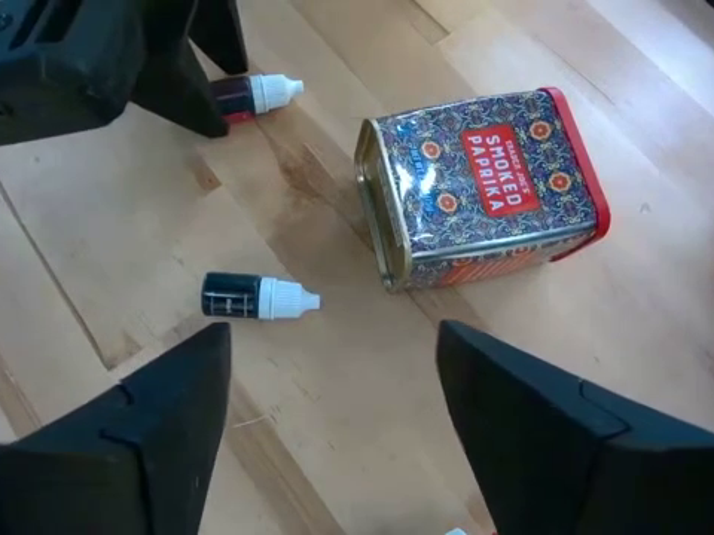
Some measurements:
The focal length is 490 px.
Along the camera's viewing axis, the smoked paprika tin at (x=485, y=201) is 18 cm out.
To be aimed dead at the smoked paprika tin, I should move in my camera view up.
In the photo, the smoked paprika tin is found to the right of the gripper.
